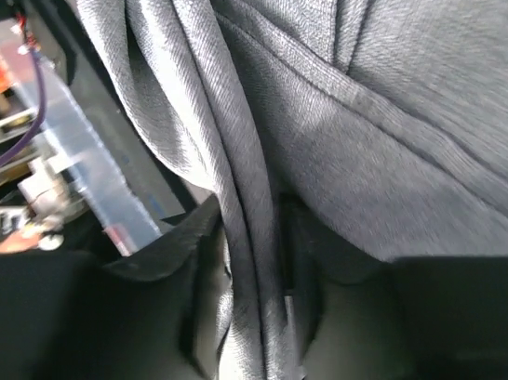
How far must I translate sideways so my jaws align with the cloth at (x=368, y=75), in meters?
0.032 meters right
